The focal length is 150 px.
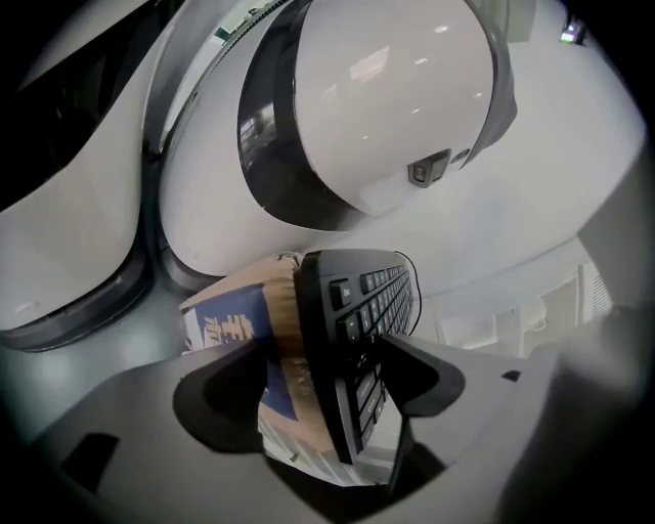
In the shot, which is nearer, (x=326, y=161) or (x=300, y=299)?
(x=300, y=299)

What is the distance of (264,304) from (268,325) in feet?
0.050

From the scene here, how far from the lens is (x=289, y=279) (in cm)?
9.4

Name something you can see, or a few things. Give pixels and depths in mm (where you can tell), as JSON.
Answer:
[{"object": "keyboard", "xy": [358, 337], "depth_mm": 98}, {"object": "blue-printed cardboard", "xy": [246, 329]}]

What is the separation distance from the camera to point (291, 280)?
0.306 feet

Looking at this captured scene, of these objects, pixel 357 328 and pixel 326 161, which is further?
pixel 326 161

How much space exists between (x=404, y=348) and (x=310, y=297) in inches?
2.61

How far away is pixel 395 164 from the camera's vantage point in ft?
0.719

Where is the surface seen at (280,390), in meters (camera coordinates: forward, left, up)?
(0.101, 0.036, -0.103)

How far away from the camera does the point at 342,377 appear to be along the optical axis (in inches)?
3.23

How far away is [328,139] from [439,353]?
9.07 inches

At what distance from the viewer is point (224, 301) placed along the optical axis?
0.112 meters

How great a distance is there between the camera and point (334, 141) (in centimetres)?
16.3

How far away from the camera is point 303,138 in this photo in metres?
0.157

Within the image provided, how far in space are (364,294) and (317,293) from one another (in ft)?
0.167

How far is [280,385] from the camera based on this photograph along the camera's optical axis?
101mm

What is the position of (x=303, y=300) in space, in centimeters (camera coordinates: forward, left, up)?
(8.6, 1.3, -2.2)

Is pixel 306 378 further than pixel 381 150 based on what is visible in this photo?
No
